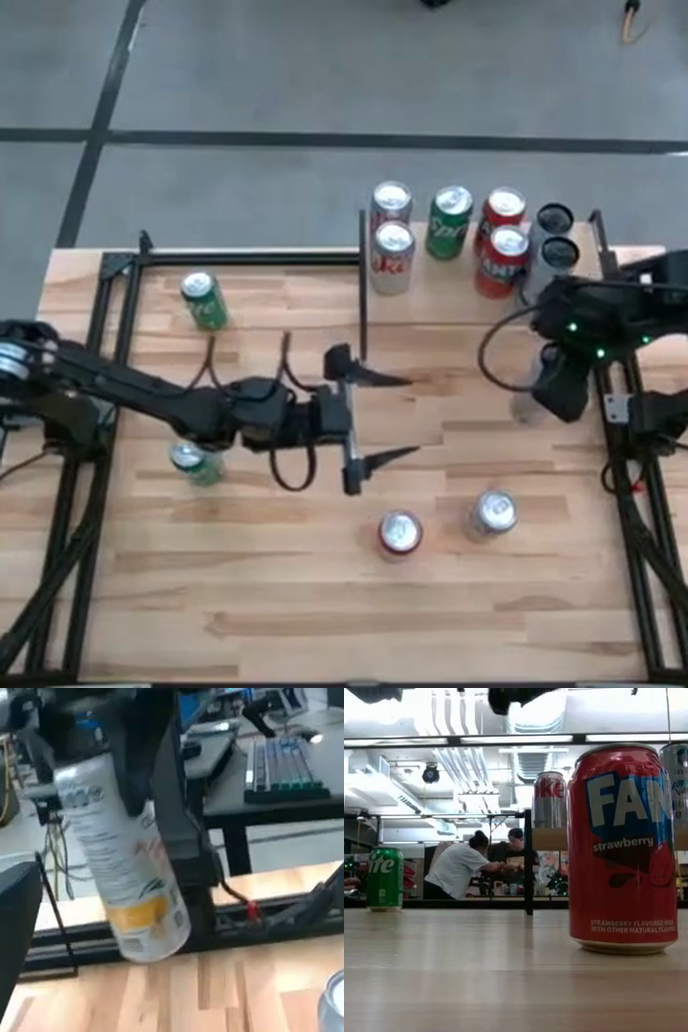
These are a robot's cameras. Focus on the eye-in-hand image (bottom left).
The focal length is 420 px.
Please tell me the depth of the pale canned beverage at (x=117, y=863) as seen from the camera. (Unit: millimeters)
284 mm
Does a 77 mm opening suffice to grasp the pale canned beverage at (x=117, y=863) across its width? Write 1 for yes and 0 for no.
1
Estimate the actual length of the pale canned beverage at (x=117, y=863). (Unit: millimeters)
151 mm
